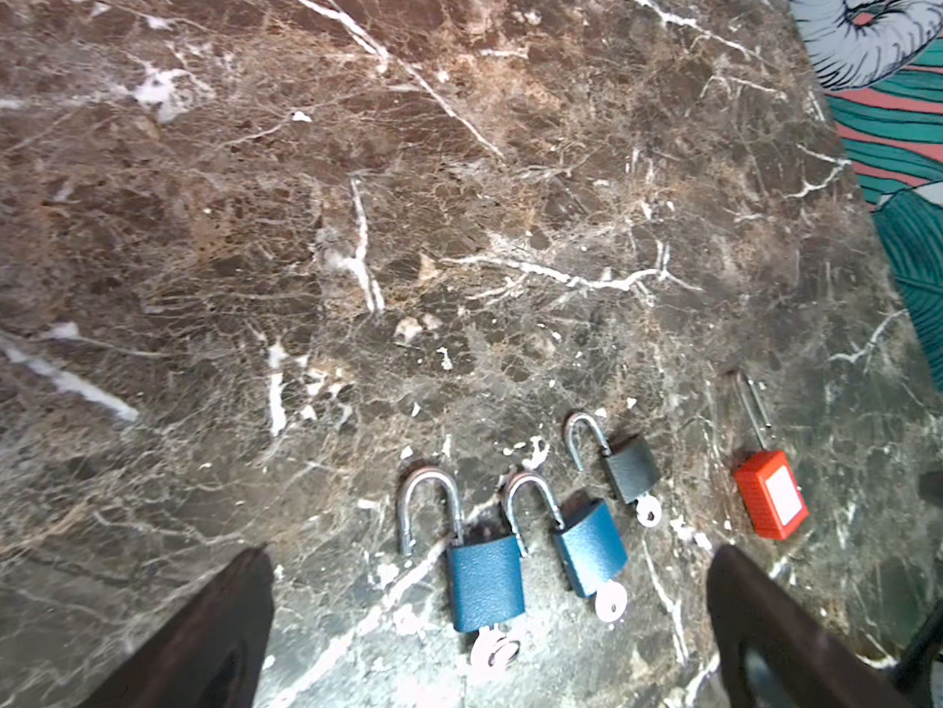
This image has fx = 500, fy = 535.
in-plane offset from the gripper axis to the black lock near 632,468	Right 9.3 centimetres, down 14.1 centimetres.
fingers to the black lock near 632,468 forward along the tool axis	16.4 centimetres.
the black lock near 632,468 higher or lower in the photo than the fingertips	Higher.
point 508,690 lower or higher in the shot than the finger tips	Lower.
